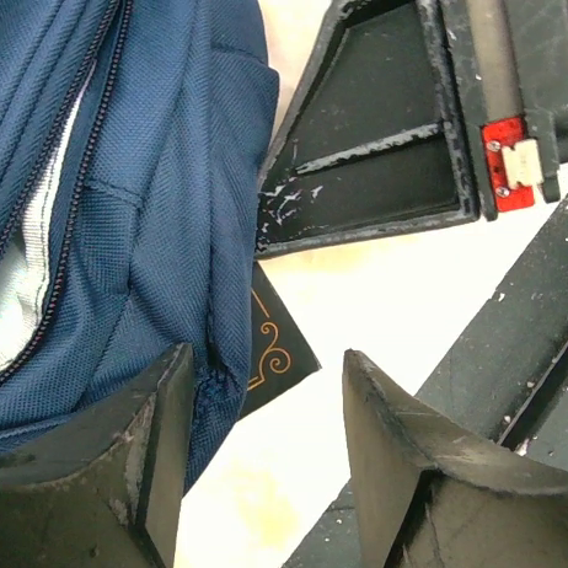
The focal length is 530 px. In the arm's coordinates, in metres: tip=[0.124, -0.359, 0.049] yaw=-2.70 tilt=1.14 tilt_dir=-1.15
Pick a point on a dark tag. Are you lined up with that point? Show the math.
Dark tag: pixel (278, 352)
Spot straight below the gripper: (261, 377)
Offset right in the image ~ 0.005 m
Offset up in the image ~ 0.009 m
Image right, in the arm's axes = (cos(yaw), sin(yaw)) = (cos(-2.70), sin(-2.70)) = (-0.904, -0.427)
Image up, in the arm's axes = (-sin(yaw), cos(yaw)) = (0.427, -0.904)
Move = offset right * image right + offset up * image up = 0.005 * (-0.904, -0.427) + 0.009 * (0.427, -0.904) = (-0.001, -0.010) m
New position = tip + move = (0.124, -0.359) + (-0.001, -0.010) = (0.123, -0.369) m
Length of the move = sqrt((-0.001)**2 + (-0.010)**2) = 0.010 m
Lined up (within 0.02 m)? 0.010 < 0.02, so yes
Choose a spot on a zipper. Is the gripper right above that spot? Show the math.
Zipper: pixel (58, 245)
Spot straight below the gripper: (261, 377)
Offset right in the image ~ -0.059 m
Offset up in the image ~ 0.030 m
Image right, in the arm's axes = (cos(yaw), sin(yaw)) = (cos(-2.70), sin(-2.70)) = (-0.904, -0.427)
Image up, in the arm's axes = (-sin(yaw), cos(yaw)) = (0.427, -0.904)
Move = offset right * image right + offset up * image up = -0.059 * (-0.904, -0.427) + 0.030 * (0.427, -0.904) = (0.066, -0.002) m
New position = tip + move = (0.124, -0.359) + (0.066, -0.002) = (0.190, -0.361) m
Length of the move = sqrt(0.066**2 + (-0.002)**2) = 0.066 m
Lined up (within 0.02 m)? 0.066 >= 0.02, so no
